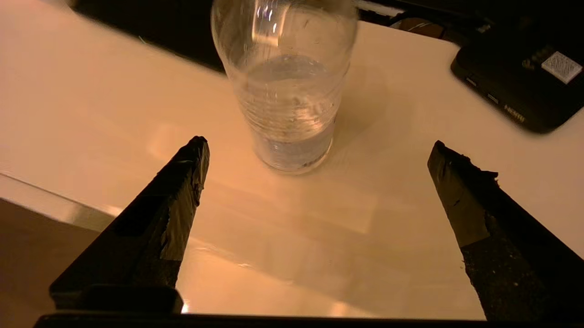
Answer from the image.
Query: distance camera the spot at pixel (x=565, y=121)
Result: 24.7cm.
Query: 64cm — is the spot at pixel (x=440, y=39) closer than that to the camera?
Result: Yes.
Query: Compute the depth of the spot at pixel (x=325, y=157) in camera coordinates.
Result: 25.0cm.
Query: Estimate the true distance between the spot at pixel (x=565, y=121) and the spot at pixel (x=440, y=39).
Result: 13.4cm.
Query: depth of the spot at pixel (x=251, y=151)
Result: 25.3cm.
